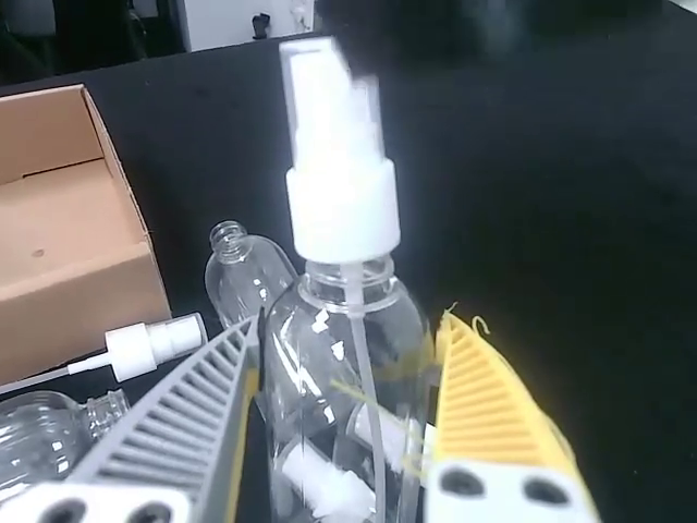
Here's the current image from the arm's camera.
Query: Estimate the distance between the camera and the surface at <551, 232>. Answer in millimetres. Reply in plain English.
Result: 319mm or so.
Query: How far is the surface at <82, 494> from me, looking through this camera? Answer in millimetres. Reply in plain English.
Result: Close to 70mm.
Query: Check: the surface at <518, 362> nearer than 200mm to camera? Reply YES or NO.
Result: NO
Query: Say the depth of the surface at <476, 238>. Answer in millimetres. Reply in plain English.
Result: Maybe 313mm.
Query: Of the surface at <223, 121> and the surface at <651, 246>, which sits deeper in the scene? Reply in plain English.
Result: The surface at <223, 121>, it's more distant.
Query: Give the 3D distance separating the surface at <476, 238> and the surface at <551, 232>. Answer in millimetres. Reply in plain English.
Result: My estimate is 50mm.
